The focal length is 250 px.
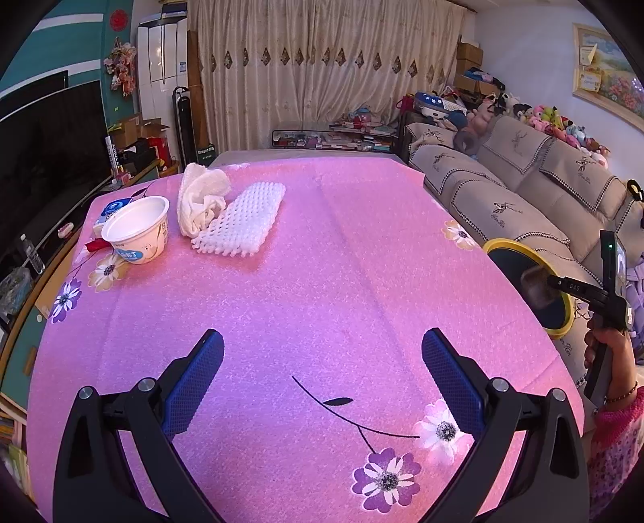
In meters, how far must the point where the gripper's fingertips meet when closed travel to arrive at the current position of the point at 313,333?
0.07

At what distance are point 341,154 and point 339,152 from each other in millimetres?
63

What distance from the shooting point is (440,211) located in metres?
0.35

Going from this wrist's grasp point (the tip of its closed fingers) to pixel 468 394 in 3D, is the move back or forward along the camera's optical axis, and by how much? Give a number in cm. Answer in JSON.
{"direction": "back", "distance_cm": 6.7}

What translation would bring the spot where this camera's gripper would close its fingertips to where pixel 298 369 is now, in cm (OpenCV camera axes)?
(-1.5, 4.3, 4.2)

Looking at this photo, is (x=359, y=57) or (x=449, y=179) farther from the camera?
(x=359, y=57)

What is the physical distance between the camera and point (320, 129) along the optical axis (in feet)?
7.88

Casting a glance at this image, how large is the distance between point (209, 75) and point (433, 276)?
9.669ft

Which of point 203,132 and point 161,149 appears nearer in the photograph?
point 161,149

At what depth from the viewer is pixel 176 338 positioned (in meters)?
0.18

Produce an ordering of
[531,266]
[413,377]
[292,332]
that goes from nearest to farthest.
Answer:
[413,377], [292,332], [531,266]

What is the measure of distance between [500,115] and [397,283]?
237.8 centimetres

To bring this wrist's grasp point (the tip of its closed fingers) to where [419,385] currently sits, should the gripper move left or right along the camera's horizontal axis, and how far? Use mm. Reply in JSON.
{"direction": "right", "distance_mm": 77}

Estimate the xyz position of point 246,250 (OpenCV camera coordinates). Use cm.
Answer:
(-7.3, -1.4, 24.1)

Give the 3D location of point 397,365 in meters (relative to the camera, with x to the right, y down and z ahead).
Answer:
(0.061, 0.079, 0.176)

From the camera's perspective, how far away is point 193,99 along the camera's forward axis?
6.236 feet

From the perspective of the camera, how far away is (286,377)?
16.7cm

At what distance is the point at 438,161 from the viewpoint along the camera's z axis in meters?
1.51

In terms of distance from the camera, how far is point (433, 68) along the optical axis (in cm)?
189.1

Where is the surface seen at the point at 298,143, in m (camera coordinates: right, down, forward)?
(-0.205, -1.215, 2.265)

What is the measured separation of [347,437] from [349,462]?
0.02 m

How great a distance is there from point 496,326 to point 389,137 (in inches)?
99.21

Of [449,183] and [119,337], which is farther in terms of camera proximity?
[449,183]

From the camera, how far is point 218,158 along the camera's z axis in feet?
6.90

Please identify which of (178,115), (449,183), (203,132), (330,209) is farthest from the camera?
(203,132)

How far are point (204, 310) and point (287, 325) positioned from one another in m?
0.08

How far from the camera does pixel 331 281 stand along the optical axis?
9.45 inches
